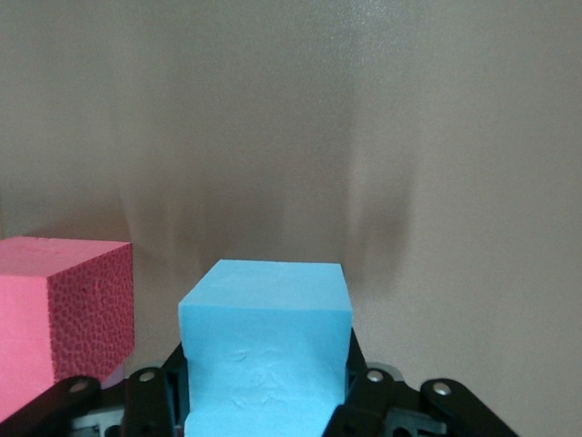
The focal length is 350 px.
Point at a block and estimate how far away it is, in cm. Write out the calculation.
Pixel: (265, 325)
Edge pixels: (184, 348), (348, 348)
Apparent size = 348 - 184 = 164 px
Actual size ≈ 5.7 cm
Depth = focal length · actual size / apparent size = 350 · 5.7 / 164 = 12.2 cm
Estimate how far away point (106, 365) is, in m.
0.16
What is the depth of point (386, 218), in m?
0.17
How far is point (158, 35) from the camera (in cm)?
16.4
